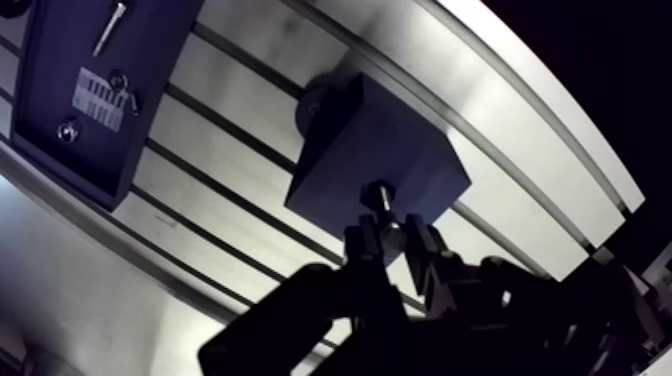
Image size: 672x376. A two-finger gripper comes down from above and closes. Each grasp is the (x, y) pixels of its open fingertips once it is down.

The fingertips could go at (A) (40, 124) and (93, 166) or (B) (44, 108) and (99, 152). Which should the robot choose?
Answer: B

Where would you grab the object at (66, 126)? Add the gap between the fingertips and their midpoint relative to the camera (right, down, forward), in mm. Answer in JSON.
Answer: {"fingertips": [[56, 131], [86, 129]], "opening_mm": 37, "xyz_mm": [-207, -51, 266]}

